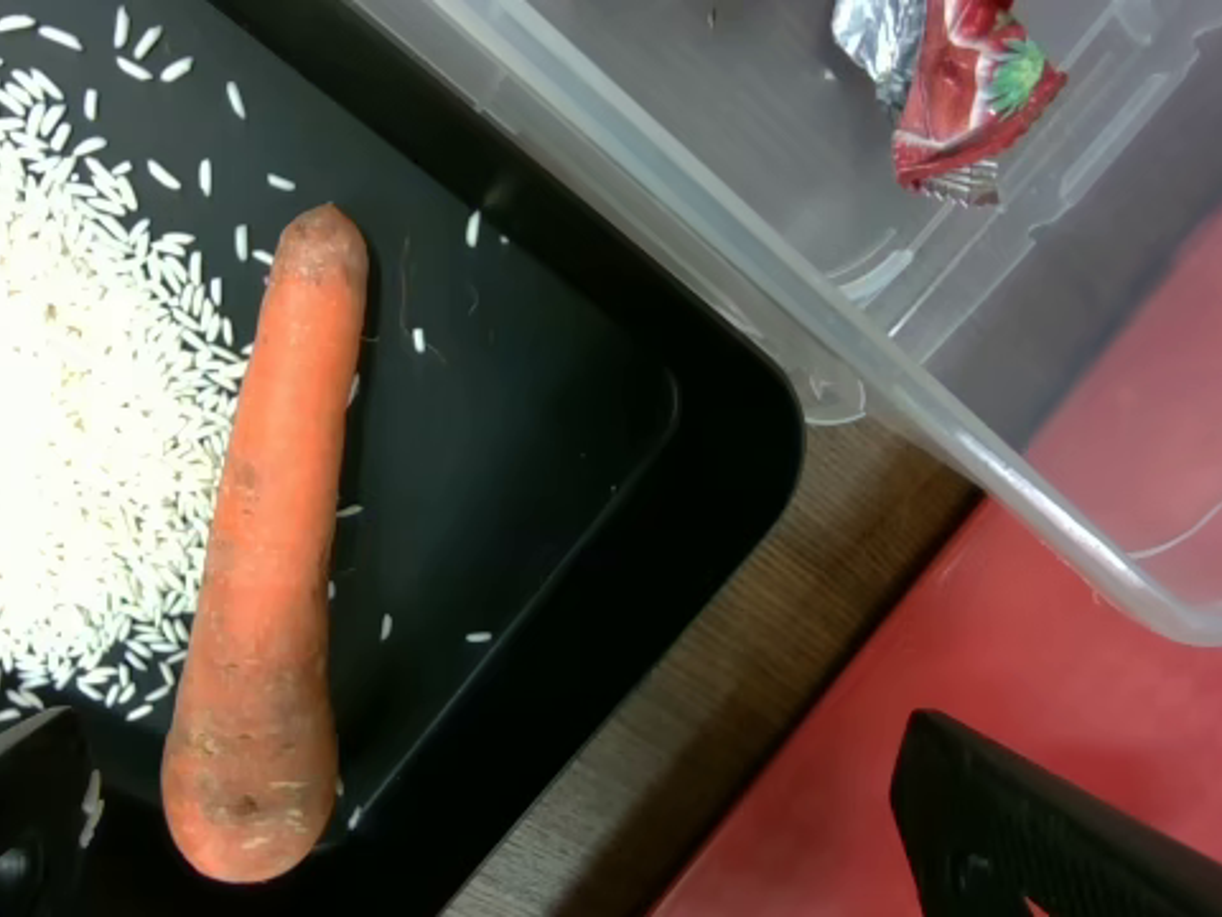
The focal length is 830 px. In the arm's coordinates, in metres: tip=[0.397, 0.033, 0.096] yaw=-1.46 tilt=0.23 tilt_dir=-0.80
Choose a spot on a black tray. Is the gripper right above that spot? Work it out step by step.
Black tray: pixel (576, 449)
Going straight down, the gripper lands at: (418, 468)
Gap right in the picture ~ 0.038 m
Gap up in the picture ~ 0.003 m
Picture right, in the arm's axes = (cos(yaw), sin(yaw)) = (cos(-1.46), sin(-1.46)) = (0.111, -0.994)
Picture up, in the arm's axes = (-sin(yaw), cos(yaw)) = (0.994, 0.111)
Move = gap right * picture right + gap up * picture up = 0.038 * (0.111, -0.994) + 0.003 * (0.994, 0.111) = (0.007, -0.037) m
Goal = tip + move = (0.397, 0.033) + (0.007, -0.037) = (0.404, -0.004) m
Distance to move = sqrt(0.007**2 + (-0.037)**2) = 0.038 m
Lined up (within 0.02 m)? 0.038 >= 0.02, so no
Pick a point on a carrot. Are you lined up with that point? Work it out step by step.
Carrot: pixel (248, 778)
Going straight down, the gripper lands at: (418, 468)
Gap right in the picture ~ -0.039 m
Gap up in the picture ~ -0.055 m
Picture right, in the arm's axes = (cos(yaw), sin(yaw)) = (cos(-1.46), sin(-1.46)) = (0.111, -0.994)
Picture up, in the arm's axes = (-sin(yaw), cos(yaw)) = (0.994, 0.111)
Move = gap right * picture right + gap up * picture up = -0.039 * (0.111, -0.994) + (-0.055) * (0.994, 0.111) = (-0.059, 0.033) m
Goal = tip + move = (0.397, 0.033) + (-0.059, 0.033) = (0.338, 0.066) m
Distance to move = sqrt((-0.059)**2 + 0.033**2) = 0.068 m
Lined up (within 0.02 m)? 0.068 >= 0.02, so no
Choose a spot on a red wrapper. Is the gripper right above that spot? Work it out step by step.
Red wrapper: pixel (989, 80)
Going straight down, the gripper lands at: (418, 468)
Gap right in the picture ~ 0.108 m
Gap up in the picture ~ 0.084 m
Picture right, in the arm's axes = (cos(yaw), sin(yaw)) = (cos(-1.46), sin(-1.46)) = (0.111, -0.994)
Picture up, in the arm's axes = (-sin(yaw), cos(yaw)) = (0.994, 0.111)
Move = gap right * picture right + gap up * picture up = 0.108 * (0.111, -0.994) + 0.084 * (0.994, 0.111) = (0.095, -0.098) m
Goal = tip + move = (0.397, 0.033) + (0.095, -0.098) = (0.492, -0.065) m
Distance to move = sqrt(0.095**2 + (-0.098)**2) = 0.136 m
Lined up (within 0.02 m)? 0.136 >= 0.02, so no
